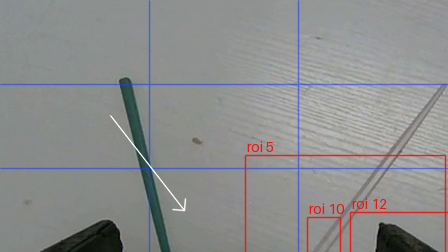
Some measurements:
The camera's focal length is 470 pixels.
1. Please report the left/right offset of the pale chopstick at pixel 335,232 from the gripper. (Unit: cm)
5.0cm right
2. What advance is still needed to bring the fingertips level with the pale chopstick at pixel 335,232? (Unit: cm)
7.8cm
